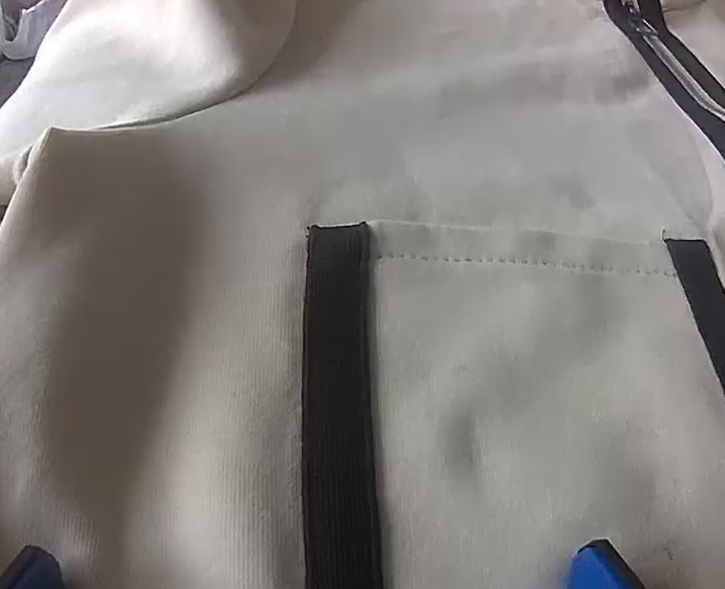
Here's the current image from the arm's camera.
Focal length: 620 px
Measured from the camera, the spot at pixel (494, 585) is 10.5 centimetres away.
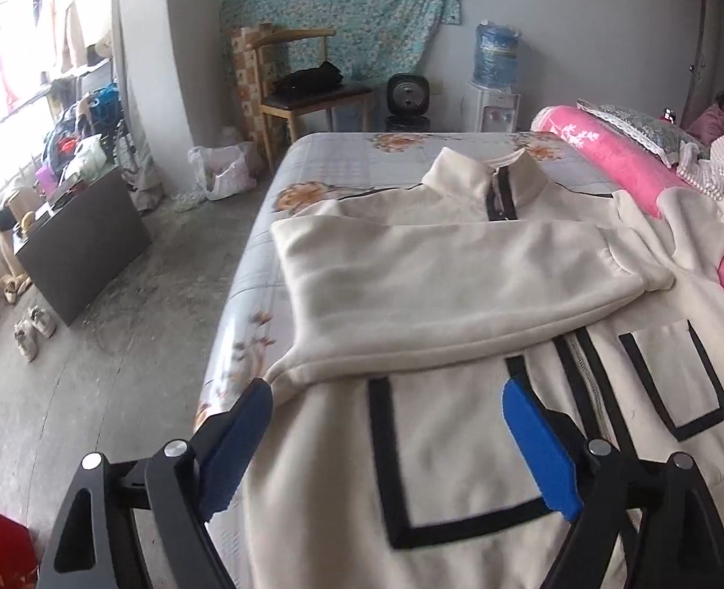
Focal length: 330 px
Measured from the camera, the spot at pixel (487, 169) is 36.6 centimetres away.
